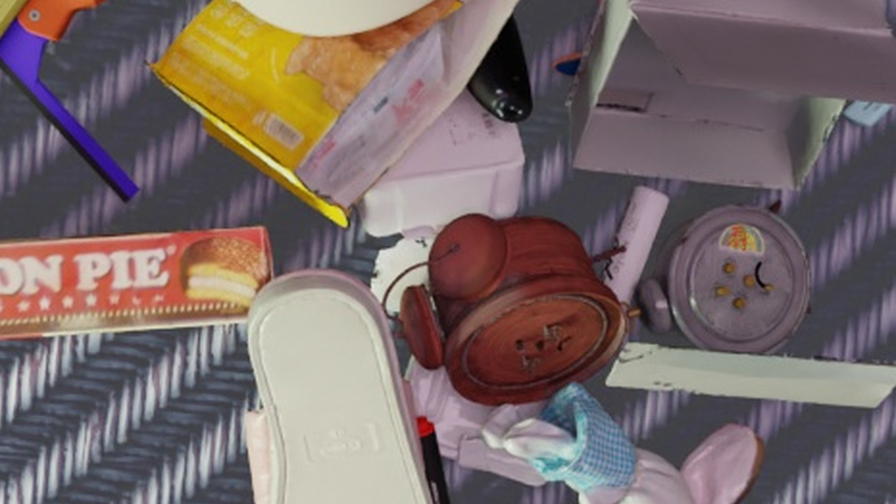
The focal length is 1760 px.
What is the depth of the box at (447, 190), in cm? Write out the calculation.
Edges: (519, 132), (371, 282)
Actual size ≈ 13.8 cm
Size in the image = √((519 − 371)² + (282 − 132)²) = 211 px
Depth = focal length × actual size ÷ size in the image = 1760 × 13.8 ÷ 211 = 115.1 cm
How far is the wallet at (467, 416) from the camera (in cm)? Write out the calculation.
Edges: (409, 366), (545, 483)
Actual size ≈ 11.9 cm
Size in the image = √((545 − 409)² + (483 − 366)²) = 179 px
Depth = focal length × actual size ÷ size in the image = 1760 × 11.9 ÷ 179 = 117.0 cm
